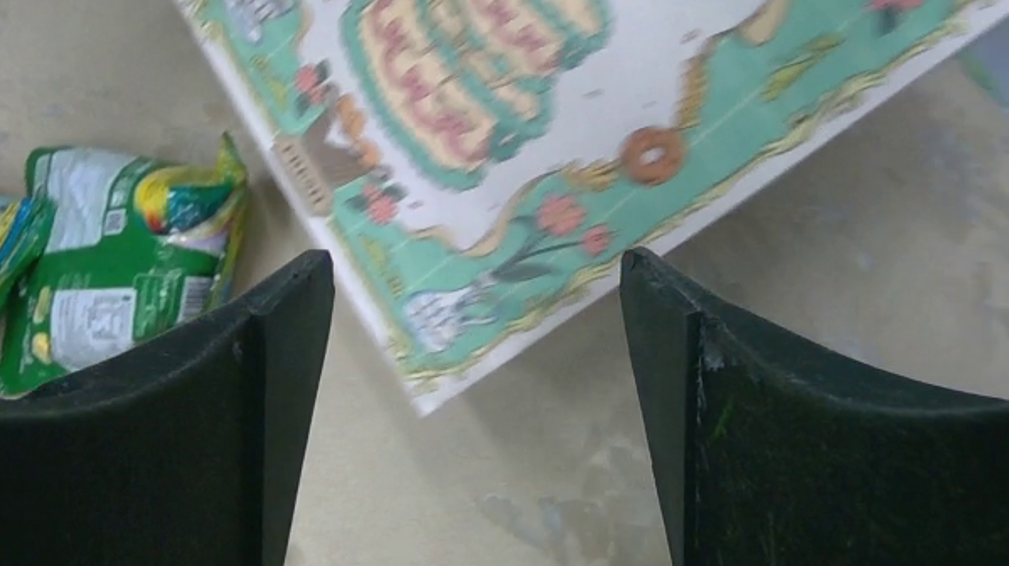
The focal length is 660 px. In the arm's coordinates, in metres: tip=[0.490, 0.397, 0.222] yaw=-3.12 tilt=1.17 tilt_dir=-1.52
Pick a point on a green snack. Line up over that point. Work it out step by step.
Green snack: at (118, 258)
Where the gripper would land: (496, 302)
Offset right in the image: about -0.185 m
Offset up in the image: about 0.031 m
Image right, in the arm's axes = (cos(yaw), sin(yaw)) = (cos(-3.12), sin(-3.12)) = (-1.000, -0.022)
Image up, in the arm's axes = (-sin(yaw), cos(yaw)) = (0.022, -1.000)
Move = offset right * image right + offset up * image up = -0.185 * (-1.000, -0.022) + 0.031 * (0.022, -1.000) = (0.186, -0.027) m
Target = tip + move = (0.490, 0.397) + (0.186, -0.027) = (0.676, 0.370) m
Length of the move = sqrt(0.186^2 + (-0.027)^2) = 0.188 m
Lined up already (within 0.02 m)? 0.188 >= 0.02, so no
